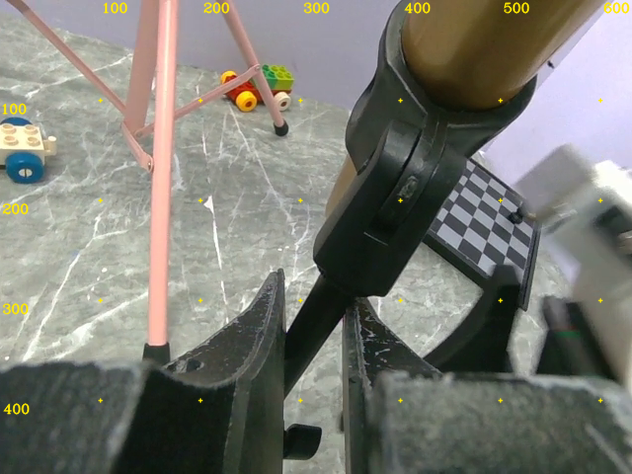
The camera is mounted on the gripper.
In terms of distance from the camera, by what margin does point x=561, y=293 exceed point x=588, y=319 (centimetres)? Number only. 51.3
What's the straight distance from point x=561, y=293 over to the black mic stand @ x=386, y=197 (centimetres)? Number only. 68.4
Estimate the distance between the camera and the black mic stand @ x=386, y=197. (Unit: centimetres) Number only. 9.2
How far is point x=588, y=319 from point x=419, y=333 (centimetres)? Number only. 33.9
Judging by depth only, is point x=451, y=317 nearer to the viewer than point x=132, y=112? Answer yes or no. no
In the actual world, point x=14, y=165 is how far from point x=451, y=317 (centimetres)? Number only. 47.2
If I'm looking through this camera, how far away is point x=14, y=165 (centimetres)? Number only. 37.7
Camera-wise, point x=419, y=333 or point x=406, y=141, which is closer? point x=406, y=141
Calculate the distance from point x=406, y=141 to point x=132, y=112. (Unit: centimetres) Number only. 38.0
